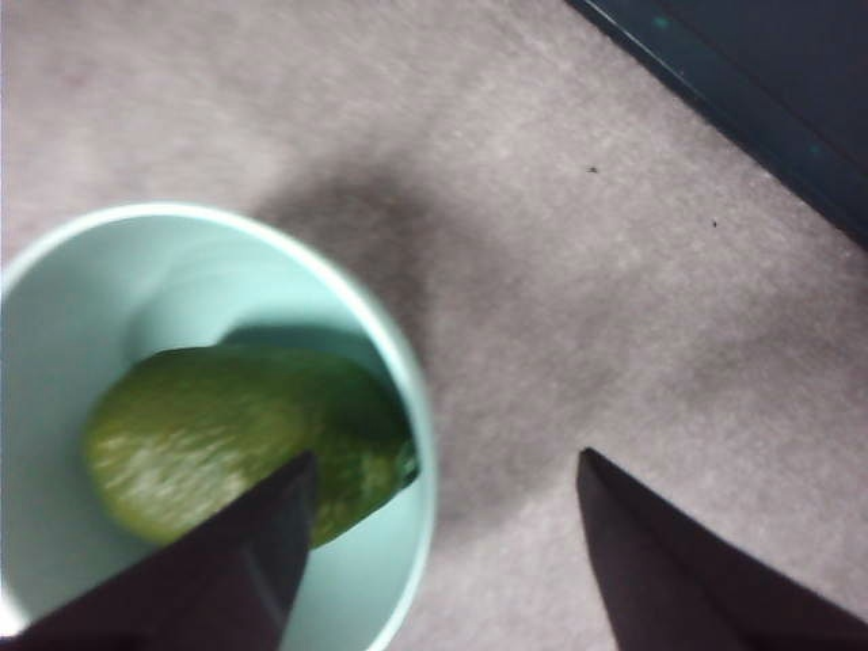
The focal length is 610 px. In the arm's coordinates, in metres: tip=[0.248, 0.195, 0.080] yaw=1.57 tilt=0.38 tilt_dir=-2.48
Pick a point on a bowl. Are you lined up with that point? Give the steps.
Bowl: at (83, 271)
Going straight down, the gripper lands at: (492, 411)
Error right in the picture ≈ -0.091 m
Error up in the picture ≈ 0.039 m
Picture right, in the arm's axes = (cos(yaw), sin(yaw)) = (cos(1.57), sin(1.57)) = (0.001, 1.000)
Picture up, in the arm's axes = (-sin(yaw), cos(yaw)) = (-1.000, 0.001)
Move = error right * picture right + error up * picture up = -0.091 * (0.001, 1.000) + 0.039 * (-1.000, 0.001) = (-0.039, -0.091) m
New position = tip + move = (0.248, 0.195) + (-0.039, -0.091) = (0.209, 0.104) m
Length of the move = sqrt((-0.039)^2 + (-0.091)^2) = 0.099 m
Lined up (within 0.02 m)? 0.099 >= 0.02, so no
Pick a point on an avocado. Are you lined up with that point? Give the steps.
Avocado: at (204, 436)
Going straight down, the gripper lands at: (492, 411)
Error right in the picture ≈ -0.057 m
Error up in the picture ≈ 0.002 m
Picture right, in the arm's axes = (cos(yaw), sin(yaw)) = (cos(1.57), sin(1.57)) = (0.001, 1.000)
Picture up, in the arm's axes = (-sin(yaw), cos(yaw)) = (-1.000, 0.001)
Move = error right * picture right + error up * picture up = -0.057 * (0.001, 1.000) + 0.002 * (-1.000, 0.001) = (-0.002, -0.057) m
New position = tip + move = (0.248, 0.195) + (-0.002, -0.057) = (0.246, 0.138) m
Length of the move = sqrt((-0.002)^2 + (-0.057)^2) = 0.057 m
Lined up (within 0.02 m)? 0.057 >= 0.02, so no
